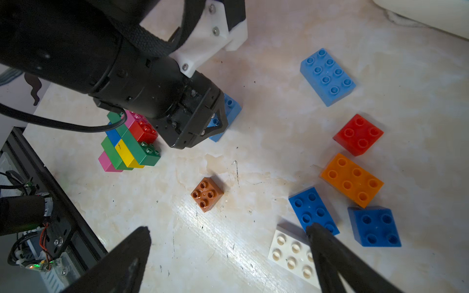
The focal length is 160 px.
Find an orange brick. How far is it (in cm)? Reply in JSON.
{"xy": [354, 181], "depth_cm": 17.7}
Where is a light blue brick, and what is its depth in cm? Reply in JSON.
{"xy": [232, 106], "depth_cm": 24.1}
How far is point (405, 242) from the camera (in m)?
0.17
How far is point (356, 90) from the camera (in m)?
0.21
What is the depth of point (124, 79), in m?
0.11
